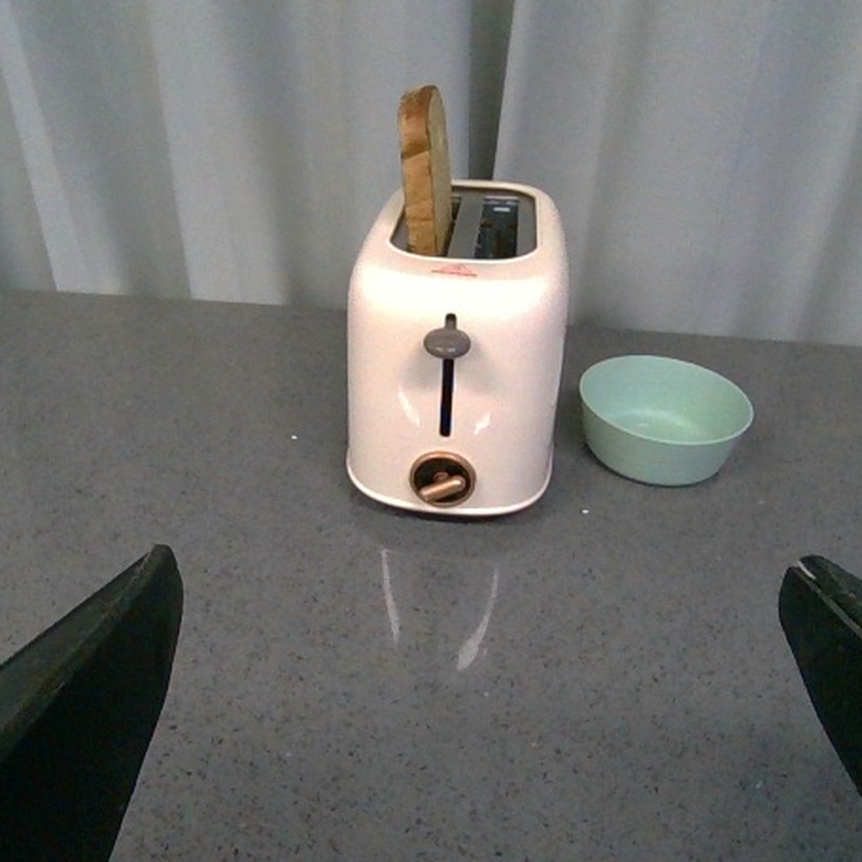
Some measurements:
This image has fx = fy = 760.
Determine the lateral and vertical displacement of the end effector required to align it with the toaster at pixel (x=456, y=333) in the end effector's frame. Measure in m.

right 0.017 m and down 0.088 m

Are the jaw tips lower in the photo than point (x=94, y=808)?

no

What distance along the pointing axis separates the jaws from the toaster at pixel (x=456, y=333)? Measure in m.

about 0.283 m

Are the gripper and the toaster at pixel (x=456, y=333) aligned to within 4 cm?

no

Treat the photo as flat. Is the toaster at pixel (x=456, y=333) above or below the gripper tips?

above

